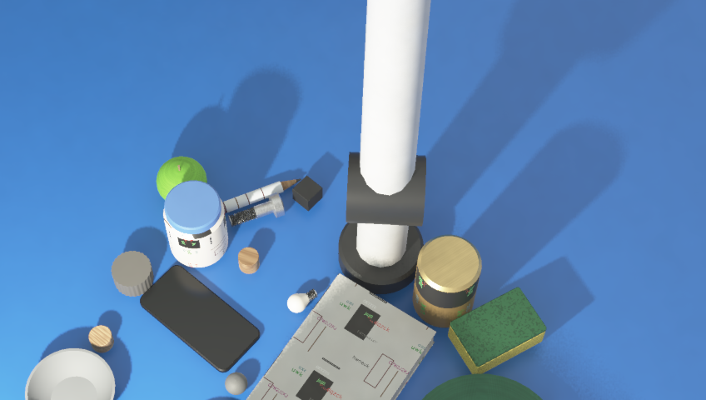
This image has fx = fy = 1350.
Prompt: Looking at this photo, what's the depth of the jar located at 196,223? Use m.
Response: 1.57

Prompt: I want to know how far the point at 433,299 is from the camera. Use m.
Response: 1.56

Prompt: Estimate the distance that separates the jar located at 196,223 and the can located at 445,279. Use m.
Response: 0.30

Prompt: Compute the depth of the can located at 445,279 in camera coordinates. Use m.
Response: 1.53

